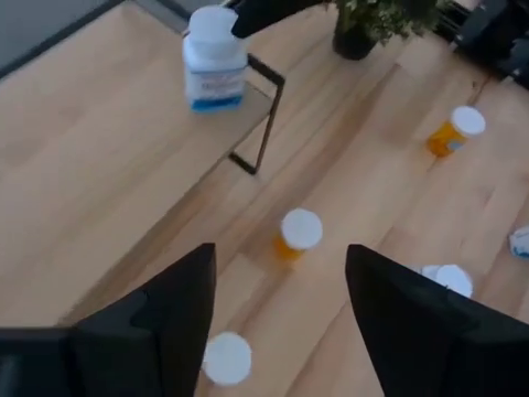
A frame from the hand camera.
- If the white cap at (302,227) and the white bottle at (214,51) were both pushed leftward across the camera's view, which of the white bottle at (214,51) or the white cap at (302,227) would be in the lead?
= the white bottle
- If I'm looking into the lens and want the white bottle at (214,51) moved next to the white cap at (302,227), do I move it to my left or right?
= left
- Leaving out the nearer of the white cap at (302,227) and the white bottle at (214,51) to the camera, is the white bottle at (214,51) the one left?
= no
